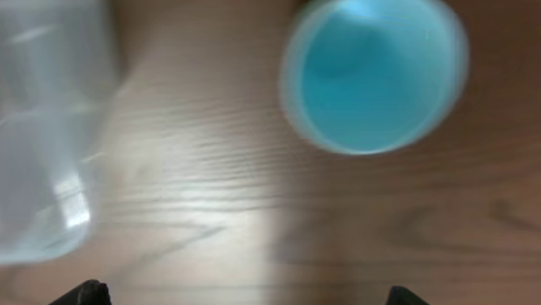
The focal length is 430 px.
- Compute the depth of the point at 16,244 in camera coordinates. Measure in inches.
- 12.5 inches.
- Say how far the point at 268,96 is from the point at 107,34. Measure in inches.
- 4.2 inches.
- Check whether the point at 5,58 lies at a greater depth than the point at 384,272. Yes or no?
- No.
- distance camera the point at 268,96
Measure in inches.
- 11.1 inches.
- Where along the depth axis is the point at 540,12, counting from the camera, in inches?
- 10.7 inches.
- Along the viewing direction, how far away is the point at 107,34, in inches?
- 10.1 inches.
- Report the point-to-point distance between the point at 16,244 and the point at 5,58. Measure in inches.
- 5.9 inches.
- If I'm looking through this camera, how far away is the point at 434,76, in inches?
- 7.9 inches.
